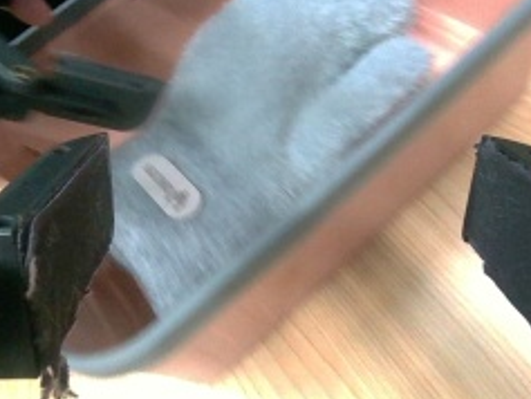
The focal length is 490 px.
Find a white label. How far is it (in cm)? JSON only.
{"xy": [157, 175], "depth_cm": 20.8}
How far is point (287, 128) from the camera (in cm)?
21.5
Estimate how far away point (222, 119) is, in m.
0.22
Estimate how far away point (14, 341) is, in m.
0.07
